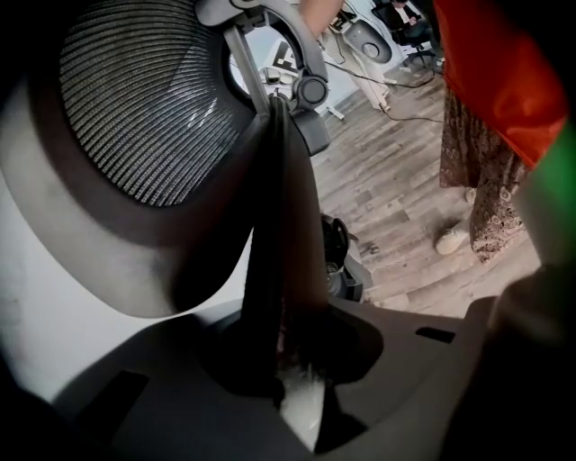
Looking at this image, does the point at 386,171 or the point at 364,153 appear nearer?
the point at 386,171

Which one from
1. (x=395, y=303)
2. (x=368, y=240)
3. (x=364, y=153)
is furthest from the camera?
(x=364, y=153)

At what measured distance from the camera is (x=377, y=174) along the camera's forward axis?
99.1 centimetres

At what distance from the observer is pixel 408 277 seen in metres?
0.65

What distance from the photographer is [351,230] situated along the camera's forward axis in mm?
1037

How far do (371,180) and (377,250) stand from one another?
606mm

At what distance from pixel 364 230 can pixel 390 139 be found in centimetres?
94.3

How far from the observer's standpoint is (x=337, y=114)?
1583 mm

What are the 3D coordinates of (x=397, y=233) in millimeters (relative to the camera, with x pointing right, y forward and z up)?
(741, 772, -26)

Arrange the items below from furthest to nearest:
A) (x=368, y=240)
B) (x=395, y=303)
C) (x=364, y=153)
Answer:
(x=364, y=153) → (x=368, y=240) → (x=395, y=303)

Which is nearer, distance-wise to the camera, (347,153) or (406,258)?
(406,258)

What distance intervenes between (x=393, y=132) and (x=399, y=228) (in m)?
0.98

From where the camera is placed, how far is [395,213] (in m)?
0.81

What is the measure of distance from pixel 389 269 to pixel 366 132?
4.630 ft

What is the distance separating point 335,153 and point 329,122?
2.642 feet

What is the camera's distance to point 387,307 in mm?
674

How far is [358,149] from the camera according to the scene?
120.7 cm

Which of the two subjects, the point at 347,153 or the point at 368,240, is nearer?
the point at 368,240

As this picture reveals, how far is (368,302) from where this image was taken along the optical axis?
77.2 cm

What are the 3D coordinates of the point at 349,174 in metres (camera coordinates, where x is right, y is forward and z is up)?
(0.604, 1.202, 0.542)

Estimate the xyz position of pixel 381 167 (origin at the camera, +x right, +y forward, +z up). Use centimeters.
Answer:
(81.0, 98.0, 54.4)

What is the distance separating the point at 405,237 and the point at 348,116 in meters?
1.76

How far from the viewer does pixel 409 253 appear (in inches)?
26.76
